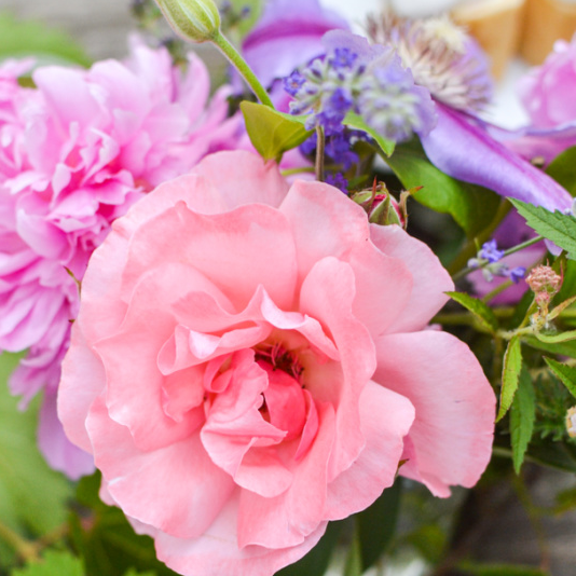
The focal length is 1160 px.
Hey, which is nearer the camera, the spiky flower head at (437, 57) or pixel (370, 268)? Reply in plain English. Looks like pixel (370, 268).
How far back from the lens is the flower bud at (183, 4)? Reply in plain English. Depth: 9.6 inches.
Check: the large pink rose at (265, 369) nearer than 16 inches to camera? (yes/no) yes
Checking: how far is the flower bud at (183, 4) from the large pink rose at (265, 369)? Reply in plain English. About 3.2 inches, straight-line.
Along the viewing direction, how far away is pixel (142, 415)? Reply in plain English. About 9.6 inches.
